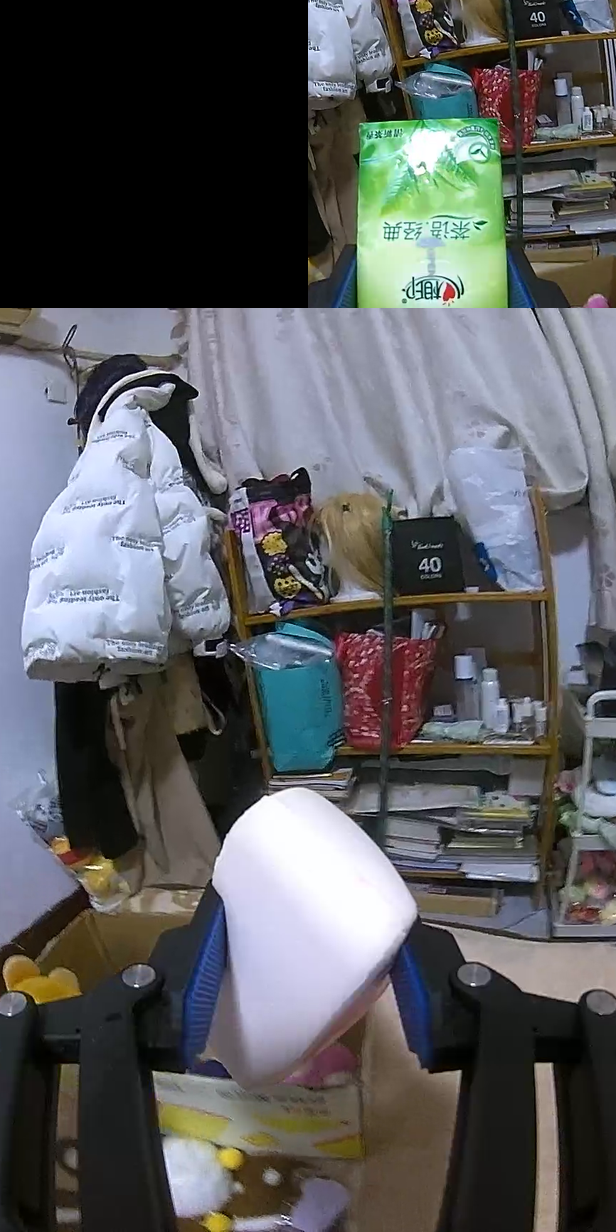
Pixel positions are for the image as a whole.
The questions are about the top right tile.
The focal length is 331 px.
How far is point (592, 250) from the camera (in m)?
1.041
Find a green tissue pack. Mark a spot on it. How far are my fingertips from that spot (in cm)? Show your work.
Where the fingertips would meet: at (432, 253), depth ≈ 13.1 cm
Green tissue pack: at (429, 220), depth ≈ 10.8 cm
Ahead = object depth - fingertip depth = 10.8 - 13.1 = -2.3 cm
Right of the fingertips ≈ -0.1 cm
Down from the fingertips ≈ -1.7 cm
Distance = √(ahead² + right² + down²) = √((-2.3)² + (-0.1)² + (-1.7)²) = 2.9 cm
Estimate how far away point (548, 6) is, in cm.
83.5
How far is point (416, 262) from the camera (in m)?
0.104
